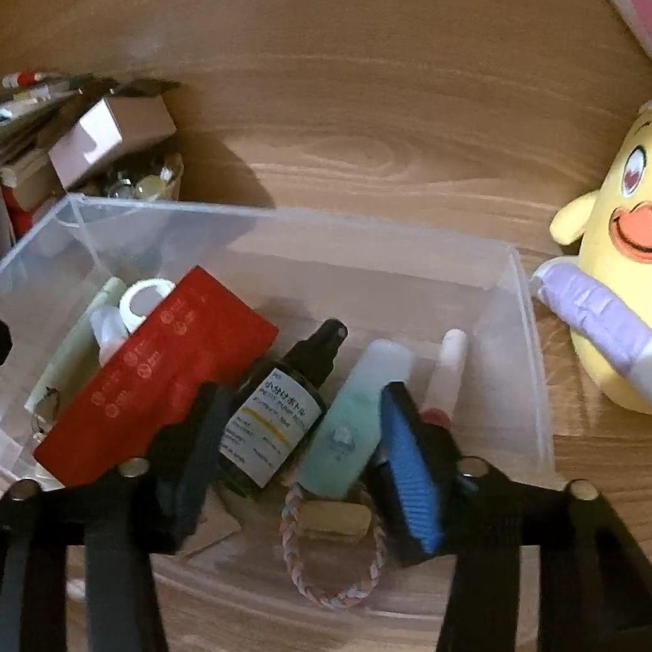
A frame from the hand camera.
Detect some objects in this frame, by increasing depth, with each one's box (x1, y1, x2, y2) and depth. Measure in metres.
- light green bottle: [297, 340, 415, 500]; 0.146 m
- black spray bottle: [220, 319, 348, 496]; 0.149 m
- red box: [34, 267, 278, 486]; 0.183 m
- small white box: [49, 97, 176, 188]; 0.217 m
- white tape roll: [119, 278, 175, 334]; 0.220 m

